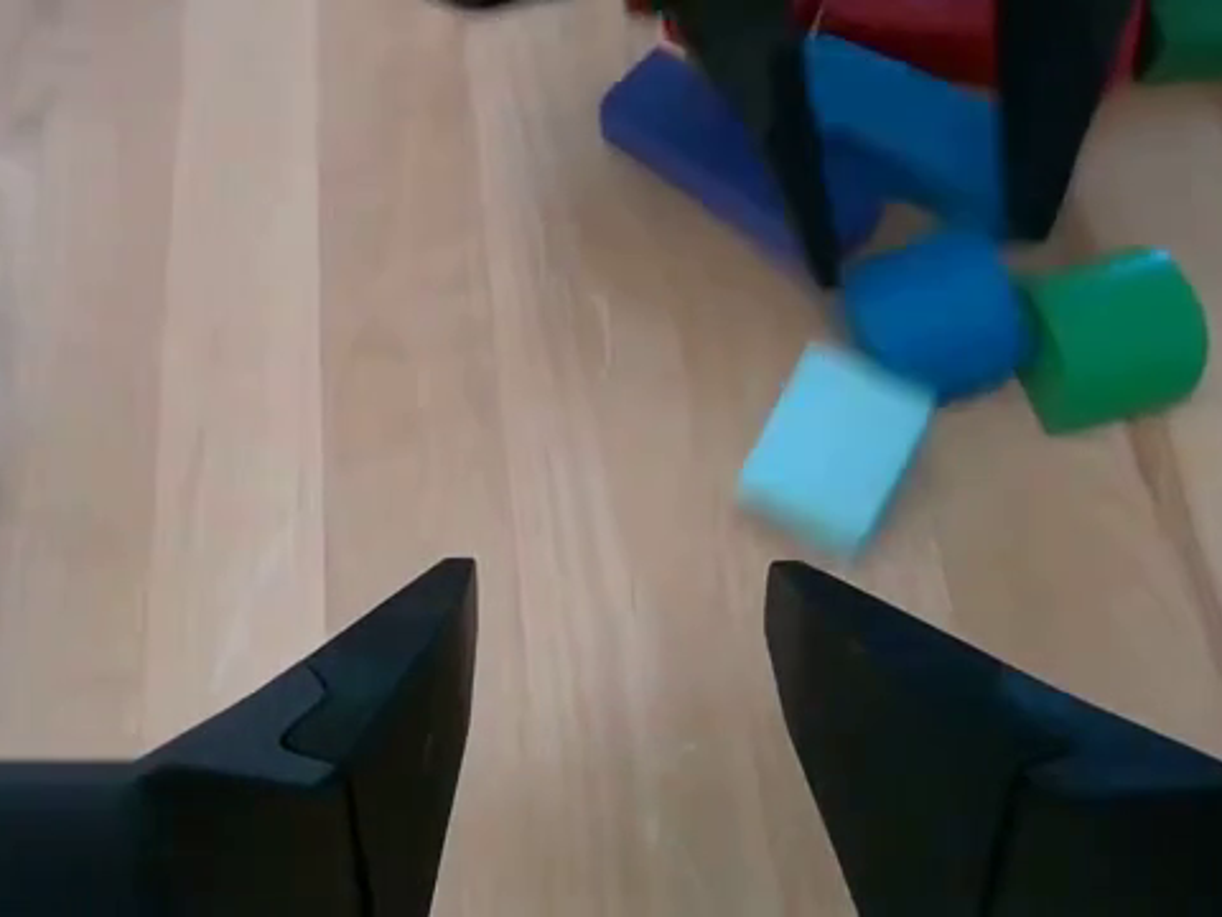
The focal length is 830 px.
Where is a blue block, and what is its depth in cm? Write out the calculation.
Location: (849, 424)
Opposite edges: (791, 534), (877, 368)
Size in the image = √((877 − 791)² + (534 − 368)²) = 187 px
Physical size ≈ 4.0 cm
Distance from the camera = focal length × physical size ÷ size in the image = 830 × 4.0 ÷ 187 = 17.8 cm
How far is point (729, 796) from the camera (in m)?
0.170
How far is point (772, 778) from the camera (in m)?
0.170
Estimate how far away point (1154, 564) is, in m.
0.173
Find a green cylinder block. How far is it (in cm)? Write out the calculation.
Location: (1118, 322)
Opposite edges: (1090, 265), (1130, 413)
Size in the image = √((1130 − 1090)² + (413 − 265)²) = 153 px
Physical size ≈ 3.3 cm
Distance from the camera = focal length × physical size ÷ size in the image = 830 × 3.3 ÷ 153 = 17.9 cm
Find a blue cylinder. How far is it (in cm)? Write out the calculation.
Location: (938, 322)
Opposite edges: (910, 246), (965, 396)
Size in the image = √((965 − 910)² + (396 − 246)²) = 160 px
Physical size ≈ 3.6 cm
Distance from the camera = focal length × physical size ÷ size in the image = 830 × 3.6 ÷ 160 = 18.7 cm
